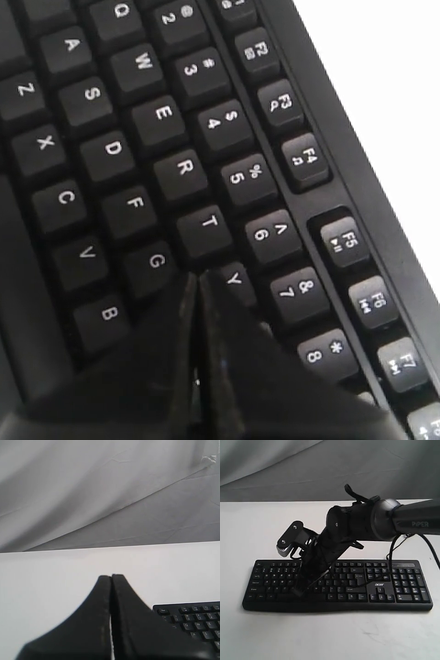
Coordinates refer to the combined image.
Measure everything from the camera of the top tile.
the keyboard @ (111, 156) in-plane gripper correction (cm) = left: 3, up: 4
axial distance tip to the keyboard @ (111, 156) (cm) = 3
